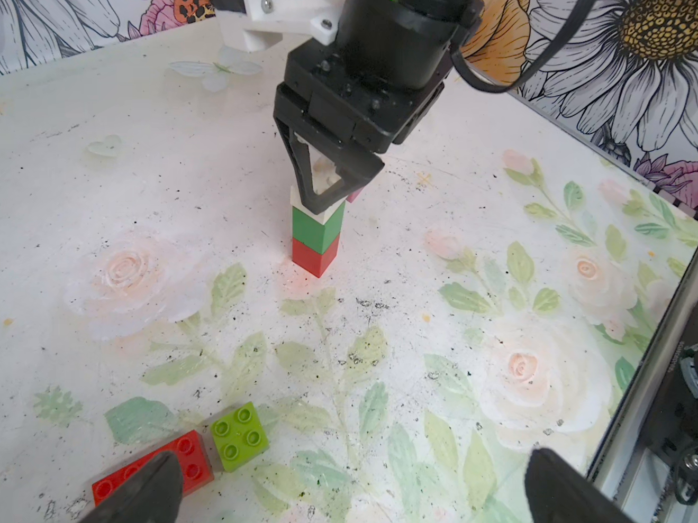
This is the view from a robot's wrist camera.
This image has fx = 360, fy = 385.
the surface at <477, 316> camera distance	334 mm
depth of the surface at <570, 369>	317 mm
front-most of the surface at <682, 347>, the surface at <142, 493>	the surface at <142, 493>
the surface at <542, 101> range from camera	604 mm
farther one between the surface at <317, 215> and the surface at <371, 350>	the surface at <371, 350>
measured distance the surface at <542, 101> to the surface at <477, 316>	456 mm
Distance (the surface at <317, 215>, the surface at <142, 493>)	199 mm
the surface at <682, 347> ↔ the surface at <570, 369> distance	125 mm
